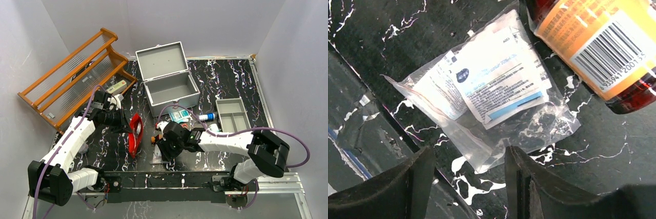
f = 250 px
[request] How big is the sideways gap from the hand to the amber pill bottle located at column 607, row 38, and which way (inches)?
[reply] It comes to 2.4 inches right.
